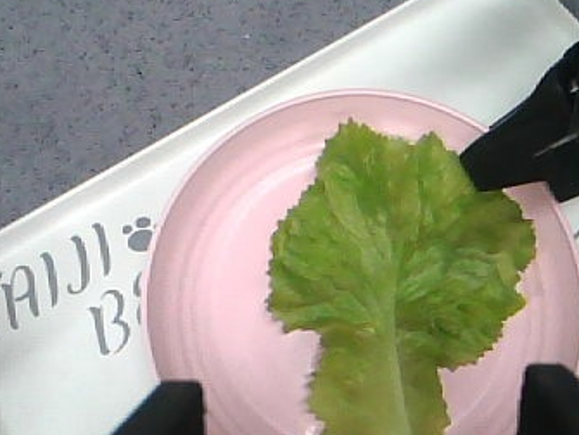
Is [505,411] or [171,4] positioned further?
[171,4]

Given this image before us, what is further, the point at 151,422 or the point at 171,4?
the point at 171,4

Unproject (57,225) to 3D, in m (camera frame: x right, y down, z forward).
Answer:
(-0.118, 0.004, 0.451)

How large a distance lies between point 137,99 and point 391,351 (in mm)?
205

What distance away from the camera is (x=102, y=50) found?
19.57 inches

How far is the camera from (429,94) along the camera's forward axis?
0.470 meters

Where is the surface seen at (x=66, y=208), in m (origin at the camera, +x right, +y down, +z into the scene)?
(-0.114, -0.005, 0.451)

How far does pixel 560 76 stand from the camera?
34.7 centimetres

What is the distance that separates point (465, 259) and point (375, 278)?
46 mm

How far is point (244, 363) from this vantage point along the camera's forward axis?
0.415m

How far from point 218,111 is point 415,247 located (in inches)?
5.17

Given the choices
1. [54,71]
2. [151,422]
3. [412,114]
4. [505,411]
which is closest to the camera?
[151,422]

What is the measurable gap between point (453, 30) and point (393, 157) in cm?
10.1

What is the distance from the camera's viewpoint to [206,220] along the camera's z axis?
43.1cm

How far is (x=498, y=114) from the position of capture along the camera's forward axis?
462 millimetres

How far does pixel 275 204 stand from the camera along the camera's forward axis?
44.8 cm

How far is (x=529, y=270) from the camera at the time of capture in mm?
415

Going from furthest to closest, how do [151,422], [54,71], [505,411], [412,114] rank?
[54,71] > [412,114] > [505,411] > [151,422]

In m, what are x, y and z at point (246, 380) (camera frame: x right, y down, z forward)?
(-0.020, 0.078, 0.411)

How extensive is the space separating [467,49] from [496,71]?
2.2 centimetres

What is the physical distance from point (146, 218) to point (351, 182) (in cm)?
10.9

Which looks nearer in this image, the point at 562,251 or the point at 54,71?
the point at 562,251

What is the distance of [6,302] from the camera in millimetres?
435
